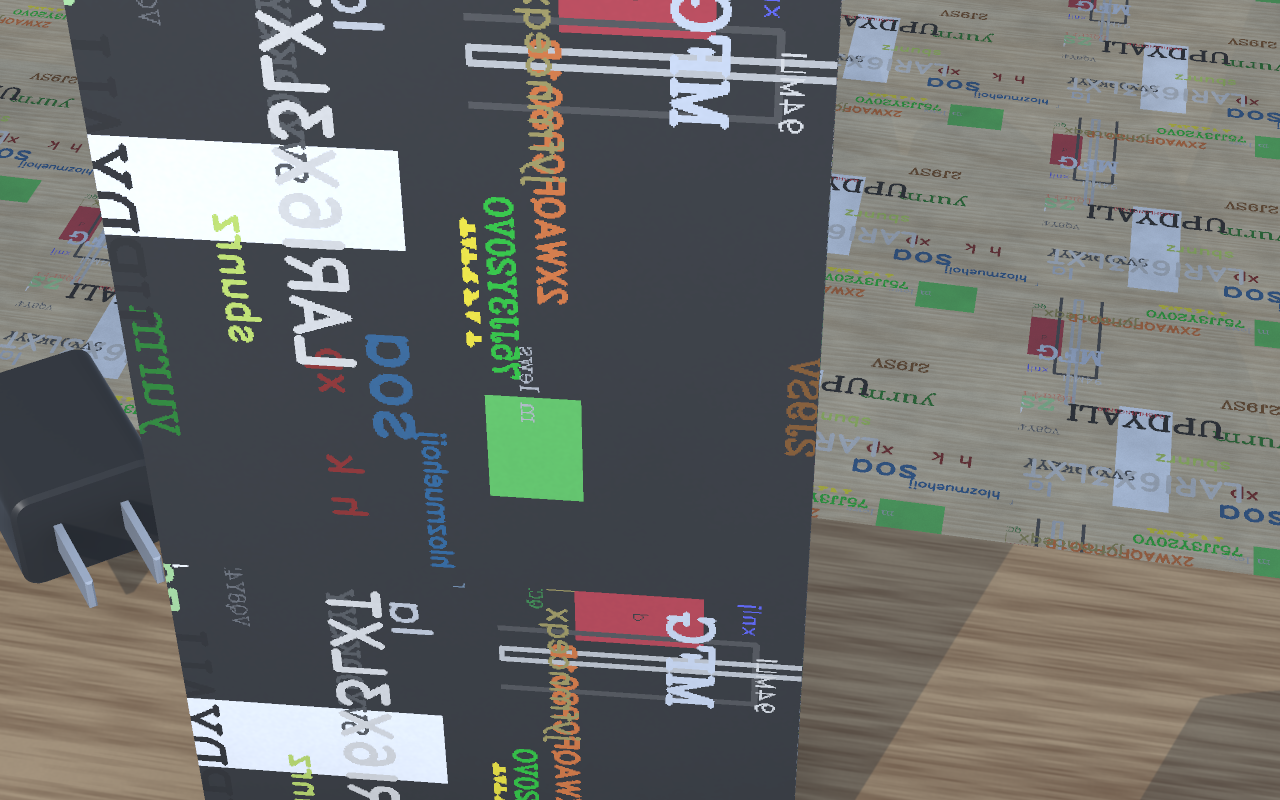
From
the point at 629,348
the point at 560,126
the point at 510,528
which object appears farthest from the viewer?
the point at 510,528

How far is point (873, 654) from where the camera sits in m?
0.433

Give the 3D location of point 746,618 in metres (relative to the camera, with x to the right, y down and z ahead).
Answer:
(0.015, 0.031, 0.349)

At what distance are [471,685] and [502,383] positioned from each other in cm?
6.0

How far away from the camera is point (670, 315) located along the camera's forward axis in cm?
31.5

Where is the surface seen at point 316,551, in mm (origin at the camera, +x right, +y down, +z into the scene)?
(-47, 22, 349)

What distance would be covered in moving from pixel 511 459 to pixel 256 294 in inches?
1.66

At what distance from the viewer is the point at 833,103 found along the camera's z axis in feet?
0.958

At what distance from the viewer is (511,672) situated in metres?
0.361

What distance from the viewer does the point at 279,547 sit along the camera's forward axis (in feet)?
1.146

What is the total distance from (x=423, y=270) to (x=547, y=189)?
0.071 feet

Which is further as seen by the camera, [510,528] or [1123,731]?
[1123,731]

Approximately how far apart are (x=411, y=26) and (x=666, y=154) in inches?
1.37

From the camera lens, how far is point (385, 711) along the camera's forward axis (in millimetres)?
369

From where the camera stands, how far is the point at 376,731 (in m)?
0.373

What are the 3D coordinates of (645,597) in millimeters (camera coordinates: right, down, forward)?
(1, 28, 349)

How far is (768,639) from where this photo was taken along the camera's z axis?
1.153 ft

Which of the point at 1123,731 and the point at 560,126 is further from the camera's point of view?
the point at 1123,731

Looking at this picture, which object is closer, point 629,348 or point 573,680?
point 629,348

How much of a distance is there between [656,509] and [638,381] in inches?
0.90

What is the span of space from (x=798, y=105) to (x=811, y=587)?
16.9 centimetres

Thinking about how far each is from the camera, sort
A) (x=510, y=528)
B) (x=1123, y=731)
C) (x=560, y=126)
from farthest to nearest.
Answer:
(x=1123, y=731), (x=510, y=528), (x=560, y=126)

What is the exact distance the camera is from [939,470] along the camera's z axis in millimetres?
1674
